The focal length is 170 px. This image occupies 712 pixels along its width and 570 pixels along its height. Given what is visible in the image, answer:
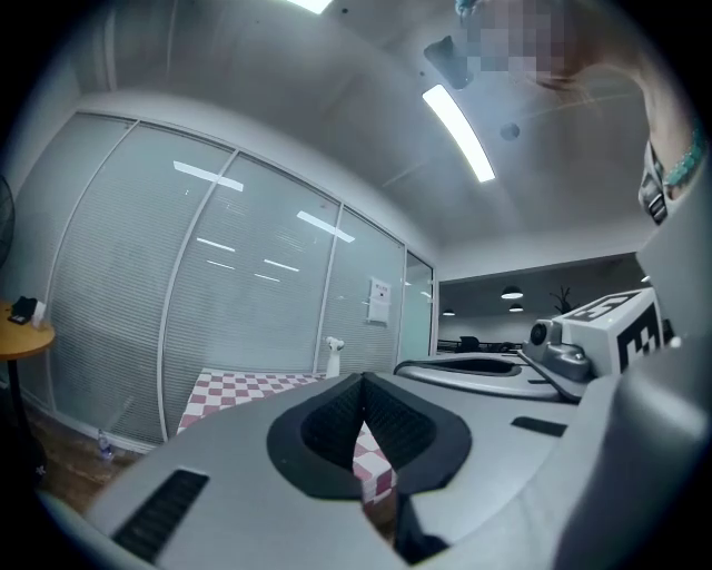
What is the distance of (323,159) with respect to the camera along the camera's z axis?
1.50m

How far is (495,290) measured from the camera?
4.16 meters

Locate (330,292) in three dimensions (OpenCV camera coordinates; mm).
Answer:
(-234, 47, 1426)

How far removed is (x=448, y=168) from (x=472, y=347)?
7.774 ft

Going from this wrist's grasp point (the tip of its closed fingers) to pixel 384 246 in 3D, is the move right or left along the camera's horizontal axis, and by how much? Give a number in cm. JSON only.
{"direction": "right", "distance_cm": 30.3}

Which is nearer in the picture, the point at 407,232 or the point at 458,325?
the point at 407,232

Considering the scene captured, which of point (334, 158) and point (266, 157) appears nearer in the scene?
point (266, 157)

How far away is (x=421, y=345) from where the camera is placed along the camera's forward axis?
2.30m

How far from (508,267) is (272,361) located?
9.706 feet

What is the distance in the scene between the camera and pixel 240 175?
3.292 feet

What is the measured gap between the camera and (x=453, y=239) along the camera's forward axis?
270.3cm

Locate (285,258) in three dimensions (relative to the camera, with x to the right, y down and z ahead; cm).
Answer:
(-55.2, -21.2, 120.4)

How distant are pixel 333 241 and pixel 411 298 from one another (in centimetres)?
133.4

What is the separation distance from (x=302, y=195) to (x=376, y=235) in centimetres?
92.3

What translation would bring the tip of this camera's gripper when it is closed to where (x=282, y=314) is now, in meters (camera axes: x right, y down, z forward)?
(-0.558, 0.147, 1.033)

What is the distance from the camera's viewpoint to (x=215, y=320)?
85.9cm

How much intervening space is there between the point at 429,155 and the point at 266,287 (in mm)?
2271

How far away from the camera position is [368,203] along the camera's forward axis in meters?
1.86

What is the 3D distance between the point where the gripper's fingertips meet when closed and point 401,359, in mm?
2098

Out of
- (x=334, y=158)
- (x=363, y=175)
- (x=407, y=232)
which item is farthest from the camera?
(x=407, y=232)

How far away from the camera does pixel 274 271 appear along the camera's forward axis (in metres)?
1.14

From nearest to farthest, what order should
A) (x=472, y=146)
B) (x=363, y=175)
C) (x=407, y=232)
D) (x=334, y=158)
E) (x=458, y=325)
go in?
(x=472, y=146) → (x=334, y=158) → (x=363, y=175) → (x=407, y=232) → (x=458, y=325)

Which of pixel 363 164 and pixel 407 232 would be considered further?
pixel 407 232

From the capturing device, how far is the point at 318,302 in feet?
4.40

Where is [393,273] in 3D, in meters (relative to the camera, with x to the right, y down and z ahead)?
(0.424, -0.163, 1.997)

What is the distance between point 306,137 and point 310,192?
2.330ft

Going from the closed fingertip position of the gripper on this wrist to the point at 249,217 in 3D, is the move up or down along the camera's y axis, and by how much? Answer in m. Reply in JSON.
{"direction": "up", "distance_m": 0.559}
